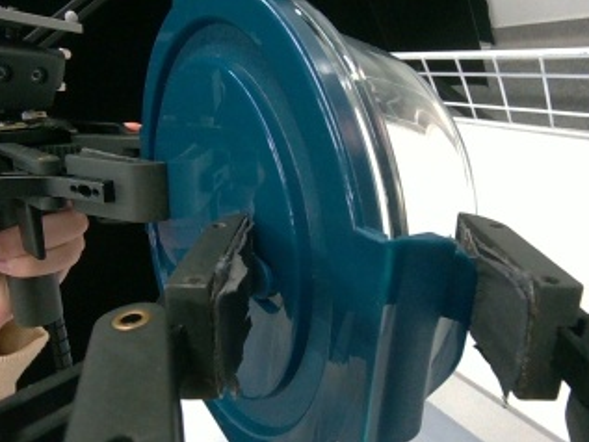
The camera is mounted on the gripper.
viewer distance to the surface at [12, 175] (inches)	6.1
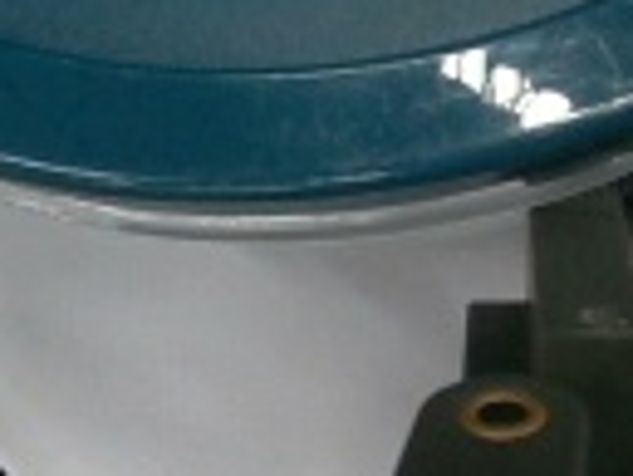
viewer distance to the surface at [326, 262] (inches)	6.1
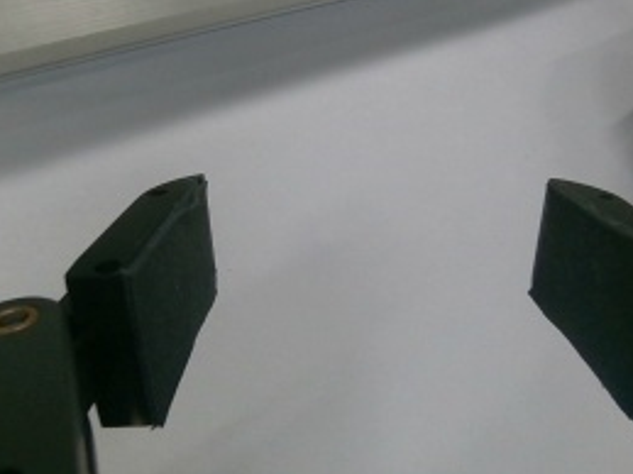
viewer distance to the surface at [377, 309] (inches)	7.8
